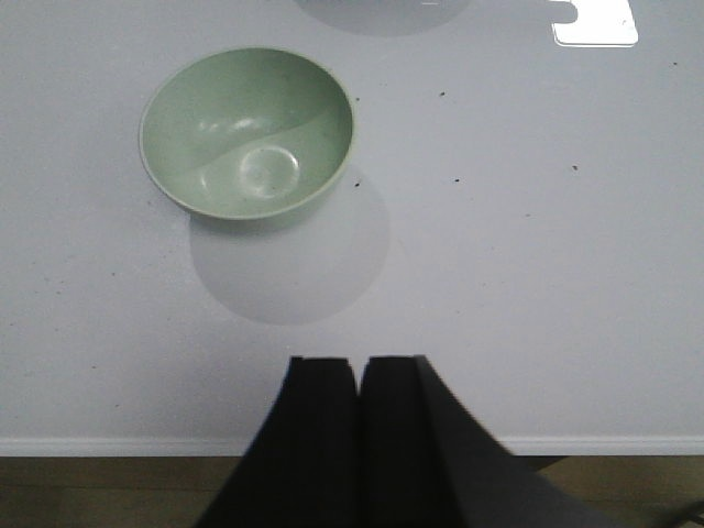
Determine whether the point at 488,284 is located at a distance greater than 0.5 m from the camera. Nope.
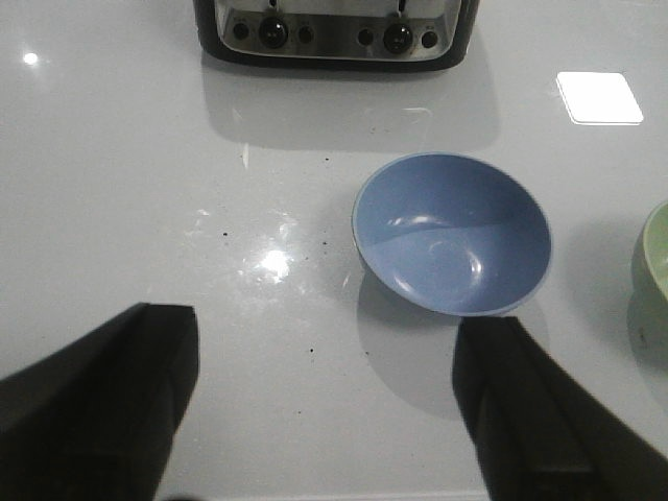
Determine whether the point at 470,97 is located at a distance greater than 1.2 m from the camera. Nope.
